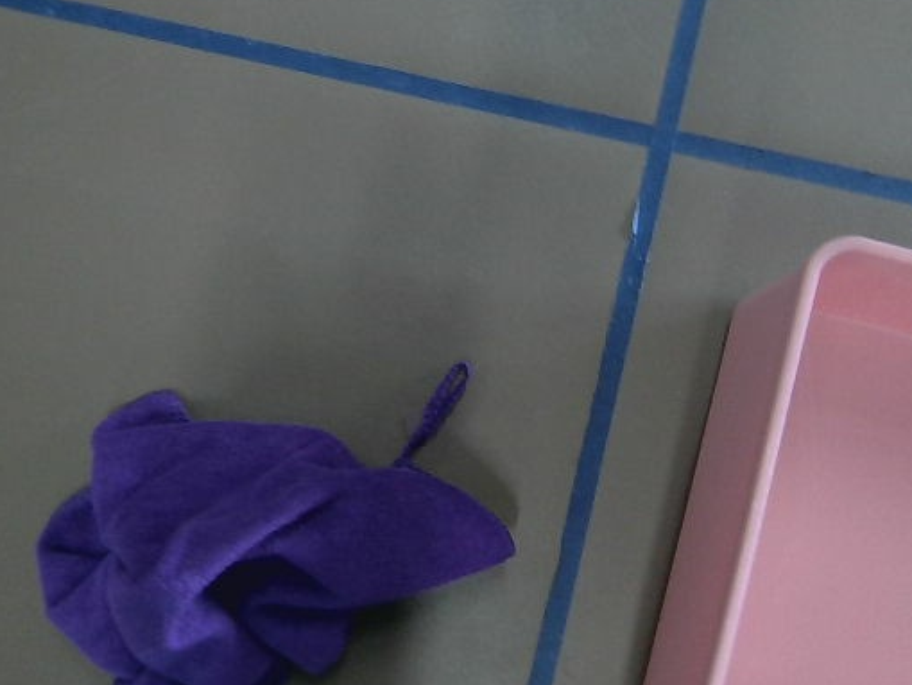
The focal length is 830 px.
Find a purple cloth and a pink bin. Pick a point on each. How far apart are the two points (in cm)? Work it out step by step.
Purple cloth: pixel (221, 549), depth ≈ 27.0 cm
Pink bin: pixel (830, 594), depth ≈ 34.0 cm
Difference across the image ≈ 23.7 cm
Depth difference = 34.0 − 27.0 = 7.0 cm
Distance = √(difference across the image² + depth difference²) = √(23.7² + 7.0²) = 24.7 cm
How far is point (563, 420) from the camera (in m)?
0.355
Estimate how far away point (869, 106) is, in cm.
35.6
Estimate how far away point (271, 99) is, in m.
0.374
